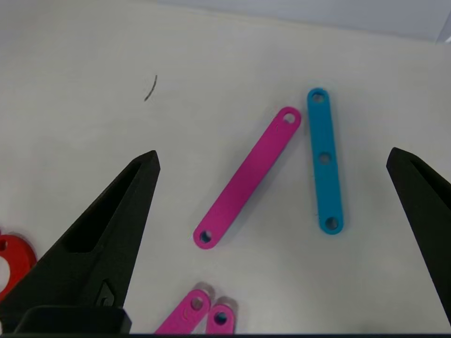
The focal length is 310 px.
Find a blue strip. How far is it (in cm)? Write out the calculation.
Location: (319, 107)
Edges: (317, 88), (332, 233)
Span in the image = sqrt((332 - 317)^2 + (233 - 88)^2) = 146 px
Real span: about 11.7 cm
Depth = focal length * real span / span in the image = 310 * 11.7 / 146 = 24.8 cm
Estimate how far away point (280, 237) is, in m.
0.236
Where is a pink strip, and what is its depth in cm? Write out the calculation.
Location: (221, 215)
Edges: (236, 170), (257, 185)
Span in the image = sqrt((257 - 236)^2 + (185 - 170)^2) = 26 px
Real span: about 2.0 cm
Depth = focal length * real span / span in the image = 310 * 2.0 / 26 = 23.8 cm
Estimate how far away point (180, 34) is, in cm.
28.7
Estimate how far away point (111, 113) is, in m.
0.277
